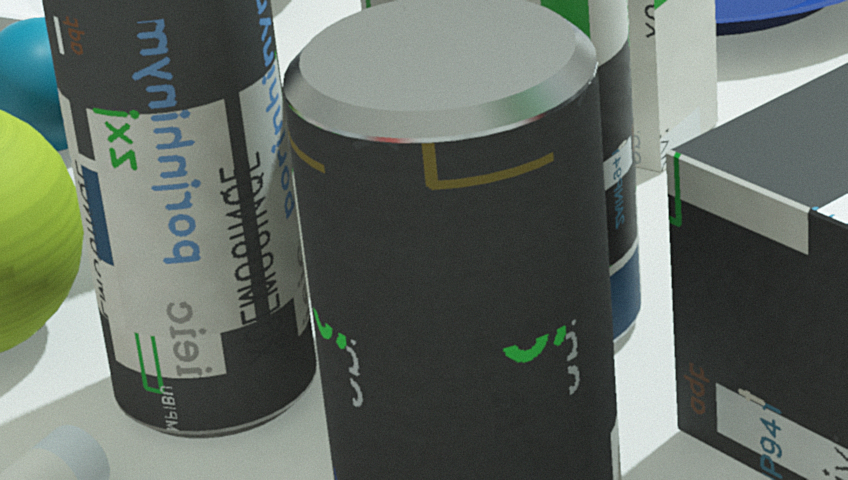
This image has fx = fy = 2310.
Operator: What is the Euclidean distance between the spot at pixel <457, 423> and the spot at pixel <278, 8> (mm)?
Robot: 358 millimeters
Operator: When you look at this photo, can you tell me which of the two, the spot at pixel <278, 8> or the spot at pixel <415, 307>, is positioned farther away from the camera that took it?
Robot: The spot at pixel <278, 8>
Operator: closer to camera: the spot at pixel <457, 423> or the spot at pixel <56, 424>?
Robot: The spot at pixel <457, 423>
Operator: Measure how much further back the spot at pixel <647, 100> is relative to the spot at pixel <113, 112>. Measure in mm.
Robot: 139 millimeters
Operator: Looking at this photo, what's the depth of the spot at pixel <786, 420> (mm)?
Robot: 533 millimeters
